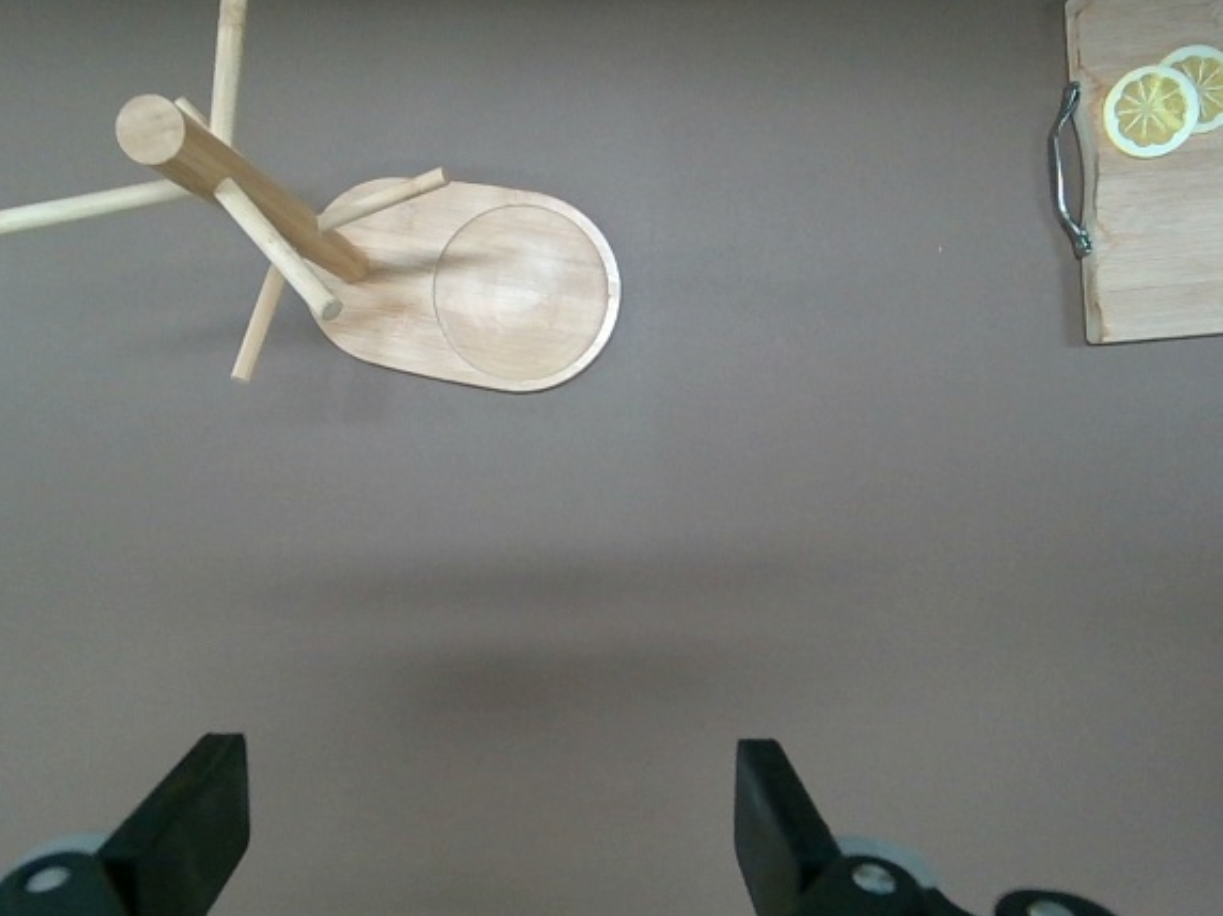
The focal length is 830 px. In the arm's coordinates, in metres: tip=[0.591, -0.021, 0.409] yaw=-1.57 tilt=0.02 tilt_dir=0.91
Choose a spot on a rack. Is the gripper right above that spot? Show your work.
Rack: pixel (393, 261)
Going straight down, the gripper lands at: (541, 484)
Offset right in the image ~ -0.098 m
Offset up in the image ~ 0.153 m
Image right, in the arm's axes = (cos(yaw), sin(yaw)) = (cos(-1.57), sin(-1.57)) = (0.001, -1.000)
Image up, in the arm's axes = (-sin(yaw), cos(yaw)) = (1.000, 0.001)
Move = offset right * image right + offset up * image up = -0.098 * (0.001, -1.000) + 0.153 * (1.000, 0.001) = (0.153, 0.098) m
New position = tip + move = (0.591, -0.021) + (0.153, 0.098) = (0.744, 0.077) m
Length of the move = sqrt(0.153**2 + 0.098**2) = 0.182 m
Lined up (within 0.02 m)? 0.182 >= 0.02, so no
